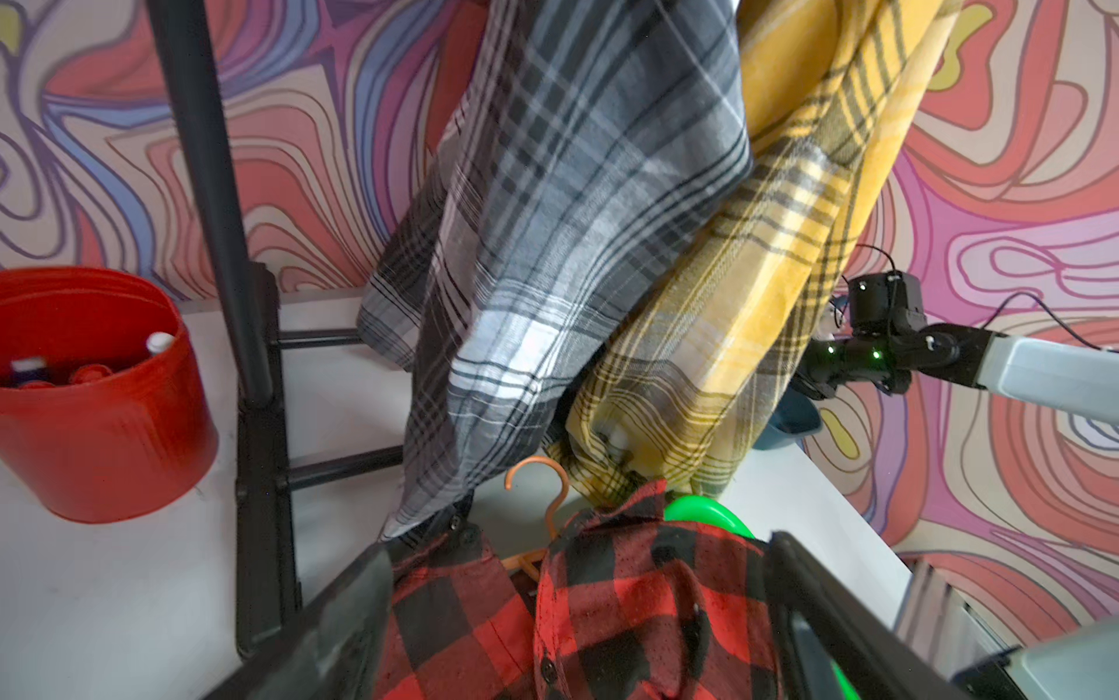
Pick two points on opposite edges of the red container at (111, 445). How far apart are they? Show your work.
True span ≈ 17.6 cm
Opposite edges: (108, 270), (108, 521)
Span in the image = 521 − 270 = 251 px
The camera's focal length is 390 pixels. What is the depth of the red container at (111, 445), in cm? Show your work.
Distance = focal length × true span ÷ span in the image = 390 × 17.6 ÷ 251 = 27.3 cm
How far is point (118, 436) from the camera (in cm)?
25.5
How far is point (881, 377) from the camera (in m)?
0.501
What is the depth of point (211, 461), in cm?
34.9
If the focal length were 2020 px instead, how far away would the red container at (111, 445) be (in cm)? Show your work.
Distance = focal length × true span ÷ span in the image = 2020 × 17.6 ÷ 251 = 141.6 cm
